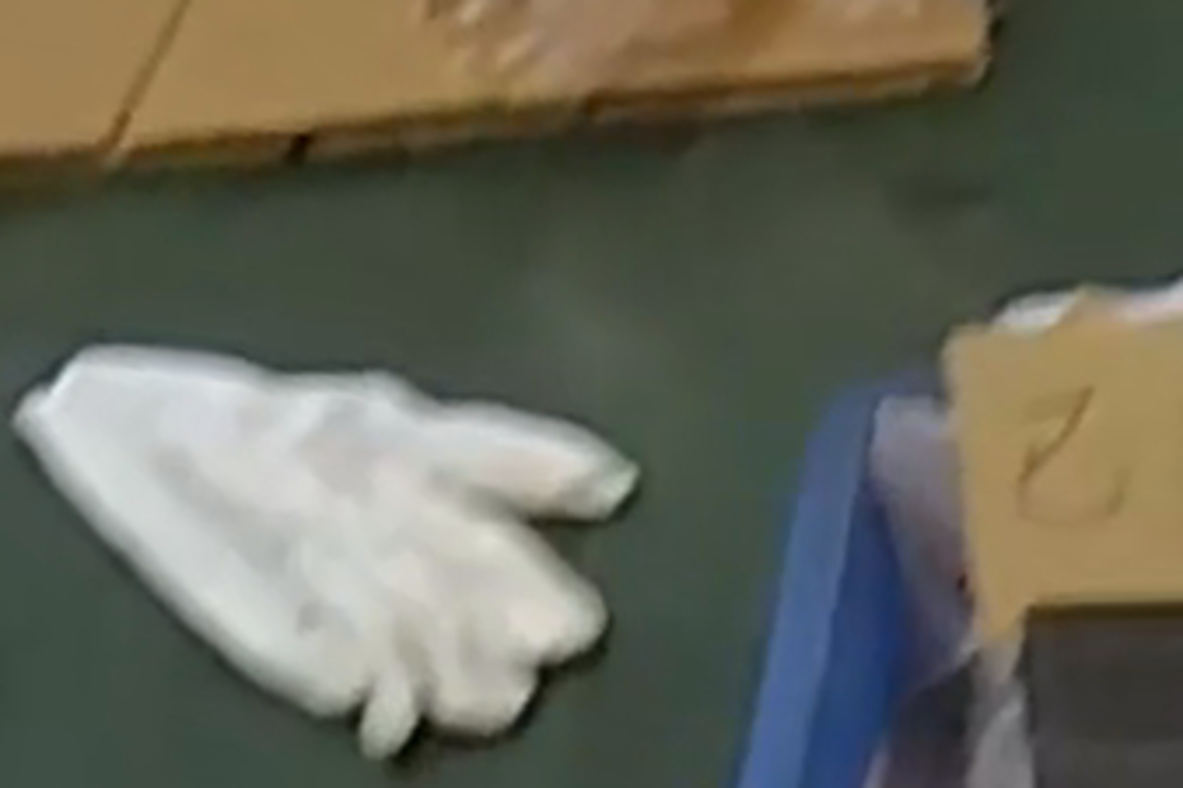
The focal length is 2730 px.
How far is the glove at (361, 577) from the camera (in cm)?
65.9
